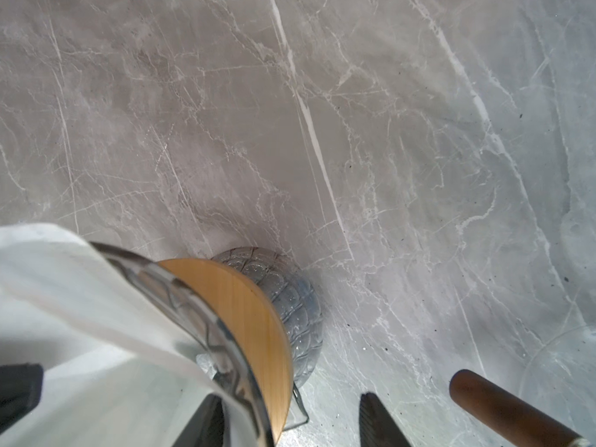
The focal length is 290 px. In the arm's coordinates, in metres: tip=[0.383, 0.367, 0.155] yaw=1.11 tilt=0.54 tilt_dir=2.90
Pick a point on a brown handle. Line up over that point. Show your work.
Brown handle: at (502, 411)
Where the gripper would land: (294, 408)
Gap right in the image ≈ 0.103 m
Gap up in the image ≈ -0.032 m
Image right, in the arm's axes = (cos(yaw), sin(yaw)) = (cos(1.11), sin(1.11)) = (0.445, 0.896)
Image up, in the arm's axes = (-sin(yaw), cos(yaw)) = (-0.896, 0.445)
Move = gap right · image right + gap up · image up = 0.103 · (0.445, 0.896) + (-0.032) · (-0.896, 0.445) = (0.075, 0.078) m
New position = tip + move = (0.383, 0.367) + (0.075, 0.078) = (0.458, 0.445) m
Length of the move = √(0.075² + 0.078²) = 0.108 m
Lined up already (within 0.02 m)? 0.108 ≥ 0.02, so no
